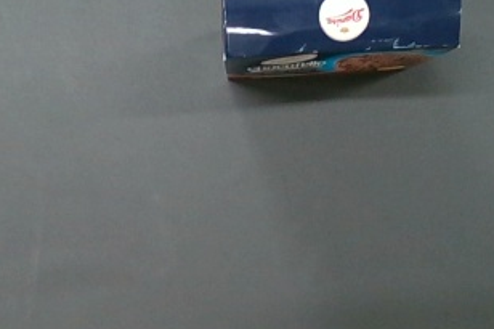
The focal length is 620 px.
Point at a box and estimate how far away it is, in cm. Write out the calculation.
Pixel: (345, 31)
Edge pixels: (223, 38), (460, 23)
Size in pixels = √((460 − 223)² + (38 − 23)²) = 237 px
Real size ≈ 14.9 cm
Distance from the camera = focal length × real size / size in pixels = 620 × 14.9 / 237 = 39.0 cm
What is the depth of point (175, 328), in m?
0.528
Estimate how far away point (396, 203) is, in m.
0.519
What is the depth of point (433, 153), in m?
0.515
